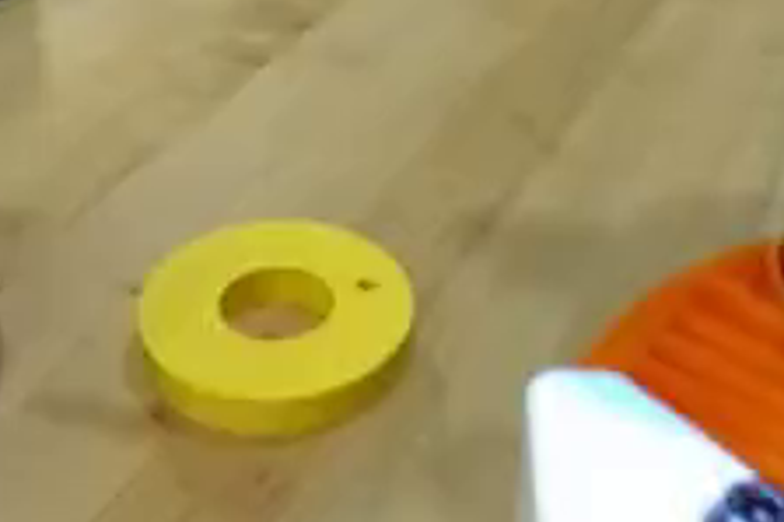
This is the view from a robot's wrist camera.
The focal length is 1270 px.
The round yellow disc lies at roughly 38.4 cm from the camera.
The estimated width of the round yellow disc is 8.3 cm.
